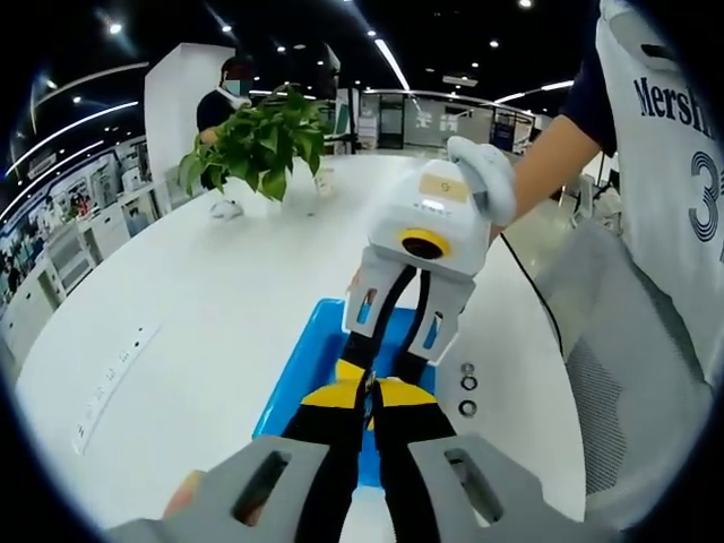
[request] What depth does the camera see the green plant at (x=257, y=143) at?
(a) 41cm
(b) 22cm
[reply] (a) 41cm
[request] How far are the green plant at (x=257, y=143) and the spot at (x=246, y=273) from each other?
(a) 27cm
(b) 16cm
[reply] (a) 27cm
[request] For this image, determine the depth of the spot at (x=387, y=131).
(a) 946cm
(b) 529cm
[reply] (b) 529cm
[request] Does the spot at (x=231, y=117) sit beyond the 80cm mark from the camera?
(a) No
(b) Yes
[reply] (a) No
